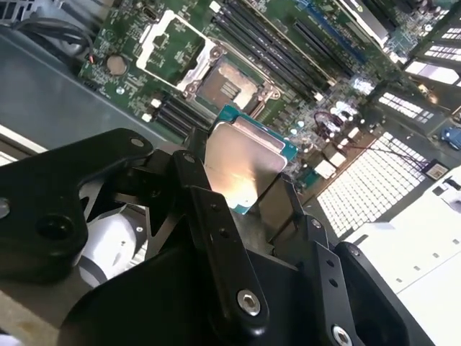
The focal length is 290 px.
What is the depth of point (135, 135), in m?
0.107
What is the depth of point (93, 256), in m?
0.381
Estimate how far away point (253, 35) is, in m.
0.298
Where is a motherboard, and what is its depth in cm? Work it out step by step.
Pixel: (282, 60)
Opposite edges: (80, 73), (404, 73)
Apparent size = 404 - 80 = 324 px
True size ~ 33.1 cm
Distance = focal length * true size / apparent size = 290 * 33.1 / 324 = 29.6 cm
